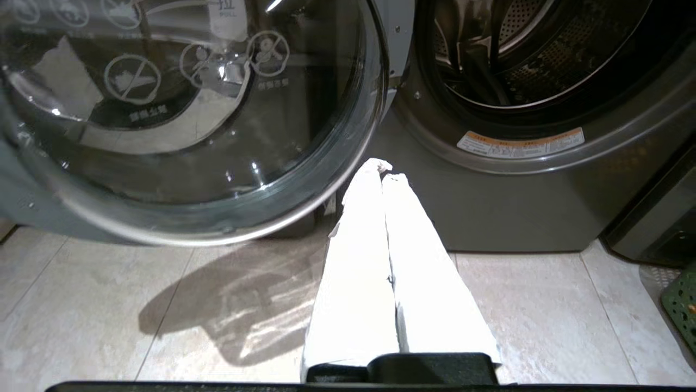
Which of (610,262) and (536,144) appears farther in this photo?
(610,262)

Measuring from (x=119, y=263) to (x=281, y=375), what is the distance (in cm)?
48.3

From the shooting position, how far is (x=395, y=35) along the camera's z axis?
46.7 centimetres

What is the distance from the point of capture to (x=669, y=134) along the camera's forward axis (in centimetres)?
63.9

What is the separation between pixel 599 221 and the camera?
823 mm

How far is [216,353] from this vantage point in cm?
72.1

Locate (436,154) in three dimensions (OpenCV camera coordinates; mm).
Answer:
(167, -85, 675)

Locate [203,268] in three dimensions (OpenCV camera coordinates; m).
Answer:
(-0.350, 0.166, 0.851)

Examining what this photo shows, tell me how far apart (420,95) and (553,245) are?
21.86 inches

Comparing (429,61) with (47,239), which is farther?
(47,239)

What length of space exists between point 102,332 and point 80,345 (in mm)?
42

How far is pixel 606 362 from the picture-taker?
29.05 inches

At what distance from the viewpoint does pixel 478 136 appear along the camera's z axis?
684 mm

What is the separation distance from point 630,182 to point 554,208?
5.88 inches

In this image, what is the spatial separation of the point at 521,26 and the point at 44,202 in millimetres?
1174

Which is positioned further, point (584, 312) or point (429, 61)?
point (584, 312)

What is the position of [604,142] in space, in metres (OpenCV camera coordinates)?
(0.489, -0.107, 0.673)

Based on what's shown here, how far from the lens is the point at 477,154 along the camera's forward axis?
704 millimetres

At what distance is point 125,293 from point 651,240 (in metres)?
1.237

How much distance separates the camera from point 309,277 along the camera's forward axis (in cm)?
84.7

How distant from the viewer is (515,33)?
104.4 centimetres
